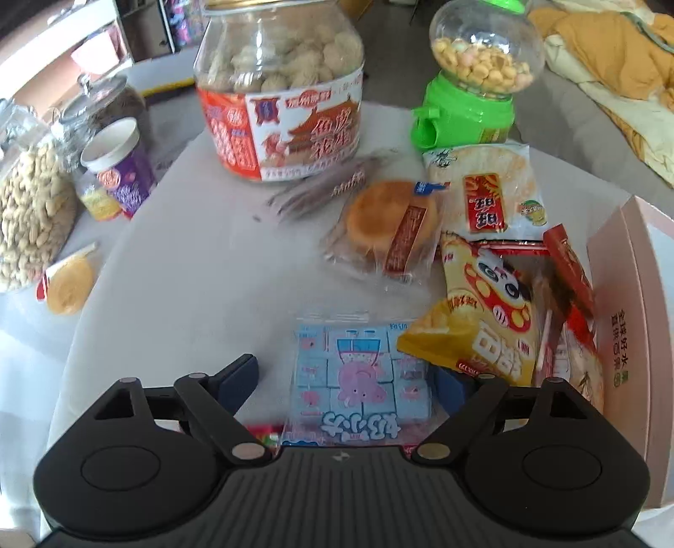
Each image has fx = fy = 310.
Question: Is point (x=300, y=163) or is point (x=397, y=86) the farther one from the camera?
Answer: point (x=397, y=86)

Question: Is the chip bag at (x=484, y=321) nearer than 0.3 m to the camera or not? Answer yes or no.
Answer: Yes

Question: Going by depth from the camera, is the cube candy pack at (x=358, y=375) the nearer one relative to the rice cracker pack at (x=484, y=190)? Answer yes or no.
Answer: Yes

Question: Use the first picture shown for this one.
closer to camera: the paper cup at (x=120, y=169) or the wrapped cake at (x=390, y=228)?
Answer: wrapped cake

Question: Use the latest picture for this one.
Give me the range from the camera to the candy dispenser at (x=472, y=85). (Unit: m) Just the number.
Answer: 0.168

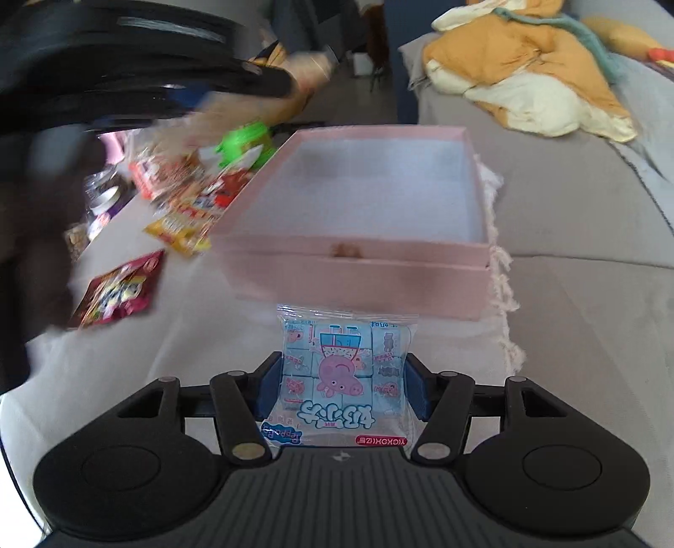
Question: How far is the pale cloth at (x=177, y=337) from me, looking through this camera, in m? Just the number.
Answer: 0.232

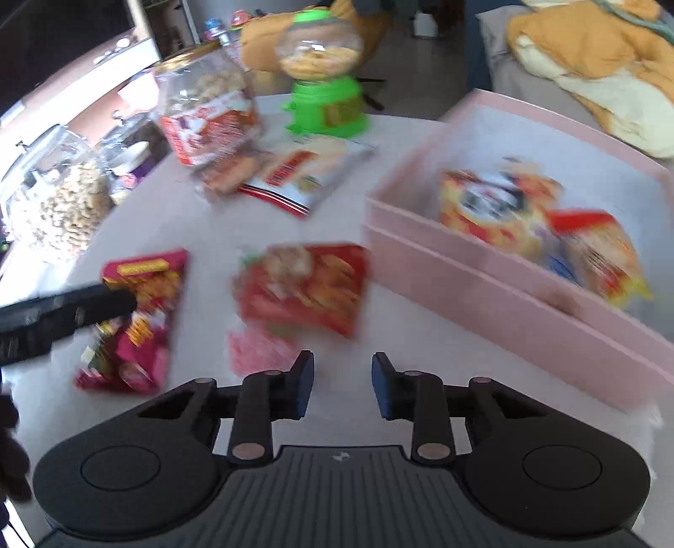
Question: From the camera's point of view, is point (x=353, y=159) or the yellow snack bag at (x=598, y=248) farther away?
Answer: point (x=353, y=159)

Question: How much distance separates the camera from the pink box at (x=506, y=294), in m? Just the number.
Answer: 0.127

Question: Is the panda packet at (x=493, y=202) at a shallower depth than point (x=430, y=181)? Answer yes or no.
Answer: Yes

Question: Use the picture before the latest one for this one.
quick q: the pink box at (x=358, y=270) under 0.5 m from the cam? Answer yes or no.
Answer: Yes

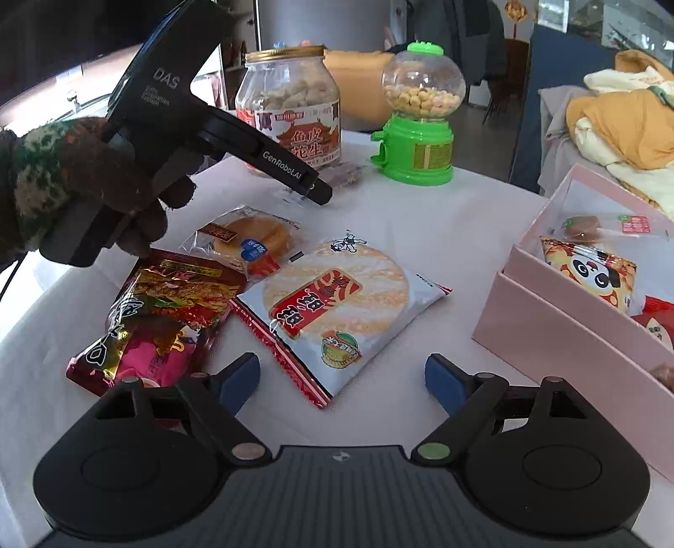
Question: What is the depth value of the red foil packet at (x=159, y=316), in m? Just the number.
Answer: 0.161

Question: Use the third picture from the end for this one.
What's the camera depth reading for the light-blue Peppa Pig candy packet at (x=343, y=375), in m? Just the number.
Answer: 0.119

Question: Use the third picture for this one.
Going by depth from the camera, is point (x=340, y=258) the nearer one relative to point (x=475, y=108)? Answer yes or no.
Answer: Yes

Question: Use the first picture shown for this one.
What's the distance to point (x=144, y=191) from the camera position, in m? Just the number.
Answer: 0.316

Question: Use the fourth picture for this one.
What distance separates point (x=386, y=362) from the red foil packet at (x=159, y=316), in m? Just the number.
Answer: 0.130

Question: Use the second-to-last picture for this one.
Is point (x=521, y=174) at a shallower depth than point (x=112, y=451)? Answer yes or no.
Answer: No

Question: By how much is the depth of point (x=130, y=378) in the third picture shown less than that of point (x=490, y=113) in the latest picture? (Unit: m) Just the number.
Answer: 2.372

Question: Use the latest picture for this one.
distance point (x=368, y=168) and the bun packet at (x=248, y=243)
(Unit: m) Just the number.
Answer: 0.182

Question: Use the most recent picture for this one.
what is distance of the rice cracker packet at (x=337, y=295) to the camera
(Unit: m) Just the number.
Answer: 0.169

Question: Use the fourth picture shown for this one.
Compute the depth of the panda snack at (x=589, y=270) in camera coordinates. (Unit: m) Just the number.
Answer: 0.150

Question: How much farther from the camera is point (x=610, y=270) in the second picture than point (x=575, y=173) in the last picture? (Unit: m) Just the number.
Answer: 0.099

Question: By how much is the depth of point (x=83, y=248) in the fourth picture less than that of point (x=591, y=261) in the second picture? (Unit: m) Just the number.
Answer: 0.199

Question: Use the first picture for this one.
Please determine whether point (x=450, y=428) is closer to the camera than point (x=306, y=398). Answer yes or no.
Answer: Yes

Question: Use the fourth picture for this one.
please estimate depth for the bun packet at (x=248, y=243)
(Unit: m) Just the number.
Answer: 0.200

